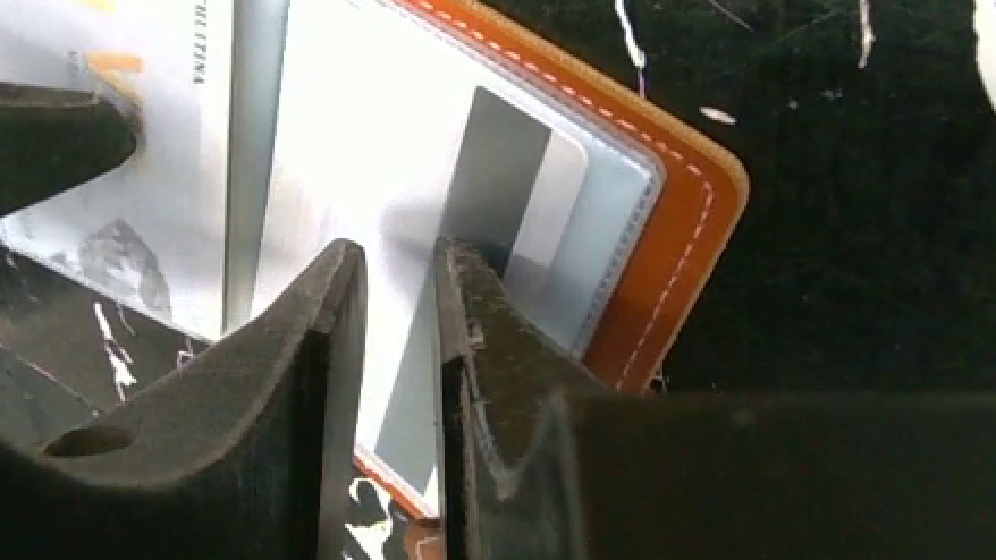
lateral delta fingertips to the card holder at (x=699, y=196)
right: 4.0 cm

